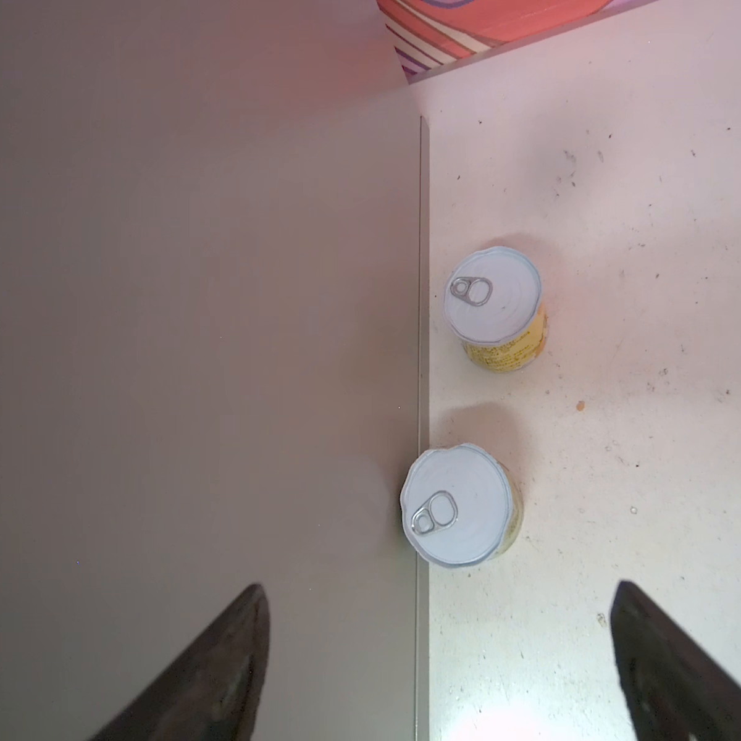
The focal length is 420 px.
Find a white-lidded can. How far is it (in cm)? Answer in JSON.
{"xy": [459, 498], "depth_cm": 27.0}
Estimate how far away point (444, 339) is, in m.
0.38
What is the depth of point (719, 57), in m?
0.37
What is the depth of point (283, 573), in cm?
17.6
